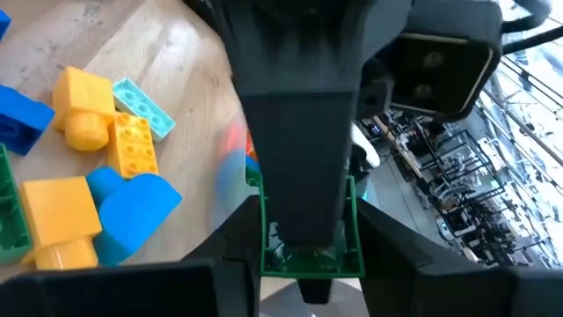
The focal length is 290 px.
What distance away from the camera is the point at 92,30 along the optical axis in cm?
28.6

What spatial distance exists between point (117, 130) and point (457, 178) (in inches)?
217.54

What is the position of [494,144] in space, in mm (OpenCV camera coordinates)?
(3406, -251, 4519)

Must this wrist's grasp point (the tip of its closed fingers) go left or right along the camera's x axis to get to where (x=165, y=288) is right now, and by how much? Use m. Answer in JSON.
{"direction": "left", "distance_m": 0.025}

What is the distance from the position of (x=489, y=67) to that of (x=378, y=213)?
0.294 ft

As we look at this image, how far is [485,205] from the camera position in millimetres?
4520

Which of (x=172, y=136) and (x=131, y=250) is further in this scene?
(x=172, y=136)

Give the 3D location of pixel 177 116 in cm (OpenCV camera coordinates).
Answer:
(-12.0, -5.0, 32.2)

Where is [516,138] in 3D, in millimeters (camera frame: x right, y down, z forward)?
(3585, -334, 4305)

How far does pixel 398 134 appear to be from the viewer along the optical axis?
108.61 inches

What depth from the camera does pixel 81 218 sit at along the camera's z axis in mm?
163

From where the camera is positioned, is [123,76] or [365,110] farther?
[123,76]

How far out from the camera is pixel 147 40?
348 millimetres

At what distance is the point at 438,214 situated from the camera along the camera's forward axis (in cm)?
490.2

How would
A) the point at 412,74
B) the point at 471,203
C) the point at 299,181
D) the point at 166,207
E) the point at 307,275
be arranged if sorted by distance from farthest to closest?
the point at 471,203, the point at 166,207, the point at 412,74, the point at 307,275, the point at 299,181

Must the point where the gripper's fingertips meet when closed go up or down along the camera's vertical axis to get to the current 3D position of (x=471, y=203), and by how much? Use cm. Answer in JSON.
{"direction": "down", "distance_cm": 69.6}

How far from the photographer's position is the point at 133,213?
0.190 m

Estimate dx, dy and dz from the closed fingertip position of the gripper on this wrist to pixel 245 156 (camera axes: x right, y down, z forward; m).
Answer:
(-0.048, -0.023, 0.176)

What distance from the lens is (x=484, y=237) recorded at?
446.4cm

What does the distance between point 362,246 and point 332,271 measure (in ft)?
0.040

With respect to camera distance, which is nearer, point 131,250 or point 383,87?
point 383,87

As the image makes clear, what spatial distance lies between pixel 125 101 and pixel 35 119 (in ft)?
0.290

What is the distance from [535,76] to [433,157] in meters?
1.787

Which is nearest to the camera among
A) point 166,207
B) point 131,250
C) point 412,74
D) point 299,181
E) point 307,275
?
point 299,181

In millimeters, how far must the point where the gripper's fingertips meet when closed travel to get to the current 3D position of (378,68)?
75

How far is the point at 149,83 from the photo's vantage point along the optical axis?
0.312 metres

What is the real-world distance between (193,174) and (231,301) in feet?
0.841
